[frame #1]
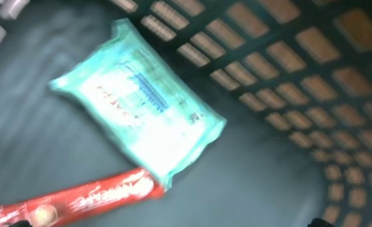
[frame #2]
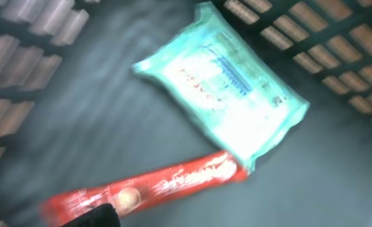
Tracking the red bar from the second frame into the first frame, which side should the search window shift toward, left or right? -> left
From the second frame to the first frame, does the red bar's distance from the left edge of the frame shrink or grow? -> shrink
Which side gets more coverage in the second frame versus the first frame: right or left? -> left
